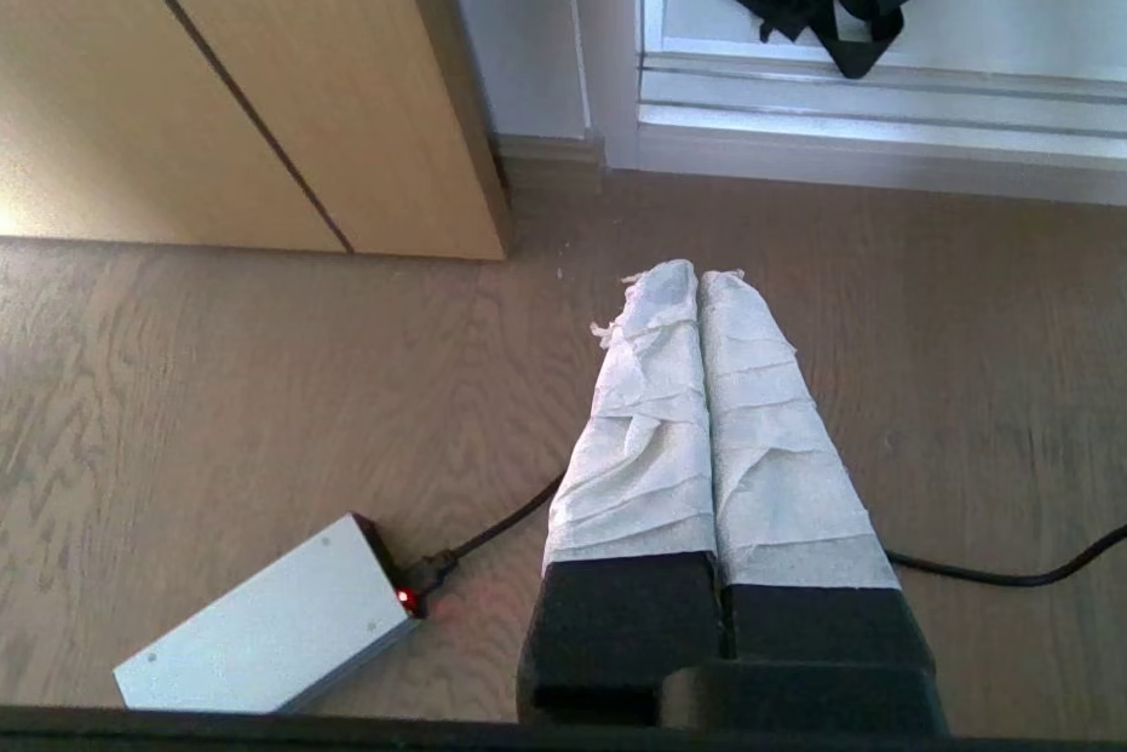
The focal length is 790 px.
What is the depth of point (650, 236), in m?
0.799
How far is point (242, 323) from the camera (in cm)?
77.3
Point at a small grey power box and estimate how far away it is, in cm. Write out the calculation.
Pixel: (263, 637)
Edge pixels: (232, 590), (306, 700)
Apparent span = √((306 − 232)² + (700 − 590)²) = 133 px
Physical span ≈ 10.6 cm
Depth = focal length × physical span ÷ apparent span = 790 × 10.6 ÷ 133 = 63.0 cm
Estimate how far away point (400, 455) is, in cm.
71.7
